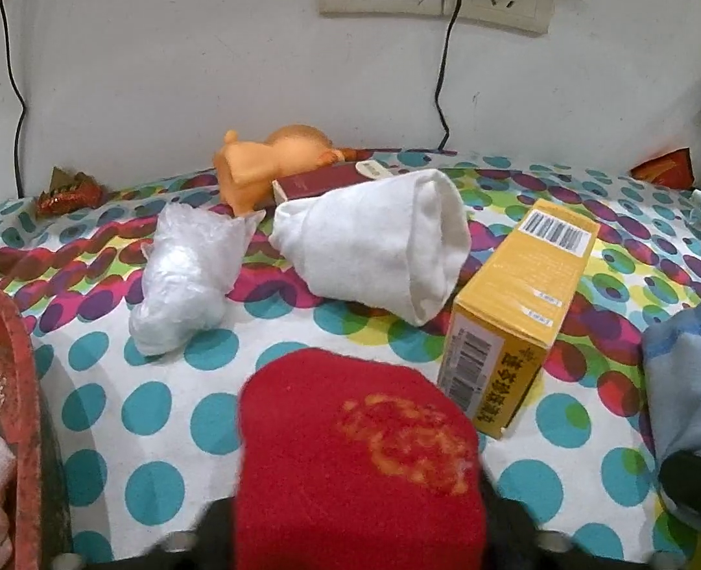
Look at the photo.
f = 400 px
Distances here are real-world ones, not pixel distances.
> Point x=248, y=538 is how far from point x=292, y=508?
~12 mm
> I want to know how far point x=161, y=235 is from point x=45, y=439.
~94 mm
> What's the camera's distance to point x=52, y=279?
~206 mm
